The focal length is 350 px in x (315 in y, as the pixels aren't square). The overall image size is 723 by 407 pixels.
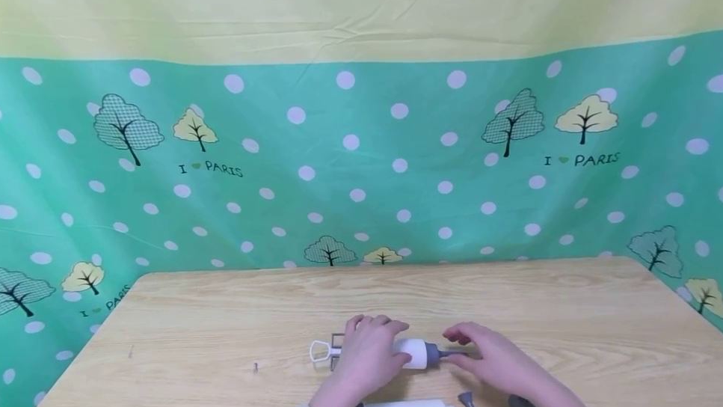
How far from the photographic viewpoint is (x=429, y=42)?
1.555 feet

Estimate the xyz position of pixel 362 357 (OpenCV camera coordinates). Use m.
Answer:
(0.000, 0.195, 0.401)

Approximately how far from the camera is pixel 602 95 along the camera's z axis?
0.54 meters

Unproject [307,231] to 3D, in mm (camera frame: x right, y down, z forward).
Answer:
(-102, 57, 644)

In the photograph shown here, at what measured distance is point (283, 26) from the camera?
0.45 m

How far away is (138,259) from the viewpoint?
2.242 feet

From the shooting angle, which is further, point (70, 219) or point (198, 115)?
point (70, 219)

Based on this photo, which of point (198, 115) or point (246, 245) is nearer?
point (198, 115)

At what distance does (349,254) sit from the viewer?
689mm

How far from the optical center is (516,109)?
1.816 feet

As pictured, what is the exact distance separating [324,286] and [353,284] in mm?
55

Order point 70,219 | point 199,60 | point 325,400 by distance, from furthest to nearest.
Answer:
1. point 70,219
2. point 199,60
3. point 325,400

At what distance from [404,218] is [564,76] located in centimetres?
34.2

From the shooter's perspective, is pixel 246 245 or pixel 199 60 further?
pixel 246 245

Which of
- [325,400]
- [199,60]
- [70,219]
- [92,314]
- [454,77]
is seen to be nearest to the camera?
[325,400]

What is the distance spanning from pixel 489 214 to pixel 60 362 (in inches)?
34.02

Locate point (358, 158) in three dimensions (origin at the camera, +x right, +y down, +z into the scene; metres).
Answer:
(-0.006, -0.080, 0.560)

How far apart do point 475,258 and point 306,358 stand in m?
0.38

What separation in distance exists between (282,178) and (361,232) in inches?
7.17

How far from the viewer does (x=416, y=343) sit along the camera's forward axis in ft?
1.63

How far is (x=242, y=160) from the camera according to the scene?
0.55 meters

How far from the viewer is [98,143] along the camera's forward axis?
1.748ft

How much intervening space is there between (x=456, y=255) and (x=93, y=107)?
2.220 ft
